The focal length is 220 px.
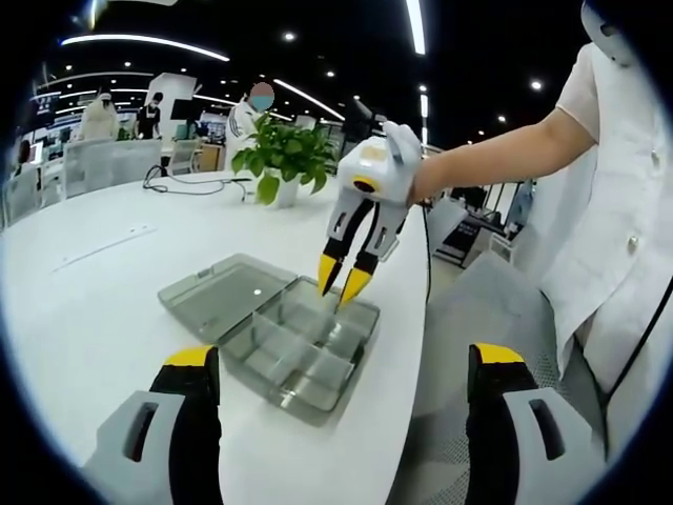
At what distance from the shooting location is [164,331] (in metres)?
0.18

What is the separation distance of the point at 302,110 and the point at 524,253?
5.72 m

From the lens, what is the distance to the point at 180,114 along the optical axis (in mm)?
2215

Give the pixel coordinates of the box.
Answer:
(317, 404)

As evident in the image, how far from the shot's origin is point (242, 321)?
19.6 cm

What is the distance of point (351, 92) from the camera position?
394.1 cm

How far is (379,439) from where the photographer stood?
14.9 centimetres

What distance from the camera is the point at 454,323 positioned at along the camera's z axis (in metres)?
0.29

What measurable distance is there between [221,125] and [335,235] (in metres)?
5.62

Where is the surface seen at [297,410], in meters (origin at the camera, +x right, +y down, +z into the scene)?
(-0.041, 0.148, 0.163)

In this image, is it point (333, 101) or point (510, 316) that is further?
point (333, 101)

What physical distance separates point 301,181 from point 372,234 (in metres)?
0.65

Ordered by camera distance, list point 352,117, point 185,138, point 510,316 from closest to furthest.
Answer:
point 510,316 → point 352,117 → point 185,138

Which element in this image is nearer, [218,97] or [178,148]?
[178,148]

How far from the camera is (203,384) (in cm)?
6.1

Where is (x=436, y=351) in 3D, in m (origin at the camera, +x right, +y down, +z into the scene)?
(0.138, 0.145, 0.274)

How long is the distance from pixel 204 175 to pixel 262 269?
96.7cm

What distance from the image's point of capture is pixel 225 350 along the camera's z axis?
0.517 ft
